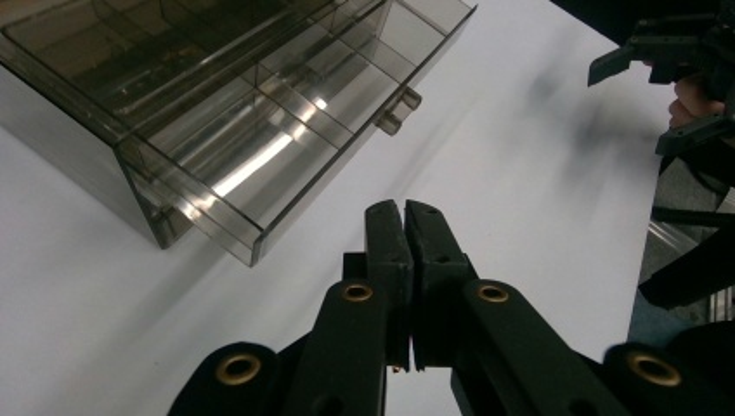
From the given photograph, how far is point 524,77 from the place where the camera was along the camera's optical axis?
1.332 ft

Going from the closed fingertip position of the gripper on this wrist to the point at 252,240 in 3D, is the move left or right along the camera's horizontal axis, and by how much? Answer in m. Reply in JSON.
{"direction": "left", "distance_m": 0.054}

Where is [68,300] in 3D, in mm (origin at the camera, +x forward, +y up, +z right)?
(197, -49, -158)

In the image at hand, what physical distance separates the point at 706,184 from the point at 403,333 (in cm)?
197.2

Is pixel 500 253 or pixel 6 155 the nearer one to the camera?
pixel 6 155

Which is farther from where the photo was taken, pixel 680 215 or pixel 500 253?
pixel 680 215

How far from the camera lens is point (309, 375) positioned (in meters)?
0.053

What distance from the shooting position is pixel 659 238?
4.237 ft

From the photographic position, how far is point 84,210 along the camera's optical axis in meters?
0.219

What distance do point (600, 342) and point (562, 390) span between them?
28.8cm

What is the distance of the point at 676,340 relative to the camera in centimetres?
41.2

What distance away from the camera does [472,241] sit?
11.44 inches

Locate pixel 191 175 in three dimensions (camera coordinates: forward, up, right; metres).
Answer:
(0.141, 0.012, -0.066)

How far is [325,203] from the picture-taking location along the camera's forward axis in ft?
0.880

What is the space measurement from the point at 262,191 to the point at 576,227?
26.7cm

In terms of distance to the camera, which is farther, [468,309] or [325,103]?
[325,103]

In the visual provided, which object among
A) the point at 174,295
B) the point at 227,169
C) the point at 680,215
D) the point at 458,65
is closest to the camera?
the point at 174,295

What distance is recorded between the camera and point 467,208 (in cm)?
30.4

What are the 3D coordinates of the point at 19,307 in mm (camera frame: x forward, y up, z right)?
(190, -51, -177)

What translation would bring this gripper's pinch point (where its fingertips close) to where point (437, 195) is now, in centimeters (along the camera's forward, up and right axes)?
(18.8, 1.8, 4.6)

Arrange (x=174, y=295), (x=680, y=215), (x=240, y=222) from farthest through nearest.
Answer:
(x=680, y=215) → (x=174, y=295) → (x=240, y=222)

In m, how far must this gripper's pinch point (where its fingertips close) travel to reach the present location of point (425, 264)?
0.035

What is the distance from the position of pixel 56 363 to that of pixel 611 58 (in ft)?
1.491

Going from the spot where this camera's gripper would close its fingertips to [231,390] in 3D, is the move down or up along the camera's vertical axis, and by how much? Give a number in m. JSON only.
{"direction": "down", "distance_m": 0.018}

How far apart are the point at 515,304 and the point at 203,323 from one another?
0.631ft

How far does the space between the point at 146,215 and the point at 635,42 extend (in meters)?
0.407

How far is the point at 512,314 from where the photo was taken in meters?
0.066
